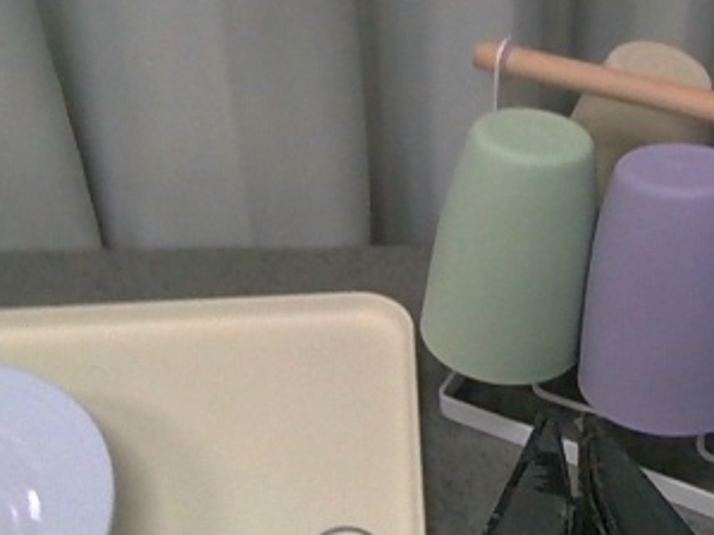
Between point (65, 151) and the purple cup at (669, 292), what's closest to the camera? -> the purple cup at (669, 292)
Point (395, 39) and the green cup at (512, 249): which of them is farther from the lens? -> point (395, 39)
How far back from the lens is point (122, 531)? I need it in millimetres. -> 437 millimetres
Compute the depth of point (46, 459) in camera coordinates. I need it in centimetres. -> 44.6 centimetres
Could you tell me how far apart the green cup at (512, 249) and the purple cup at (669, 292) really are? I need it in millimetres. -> 67 millimetres
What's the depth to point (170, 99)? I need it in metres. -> 0.564 metres
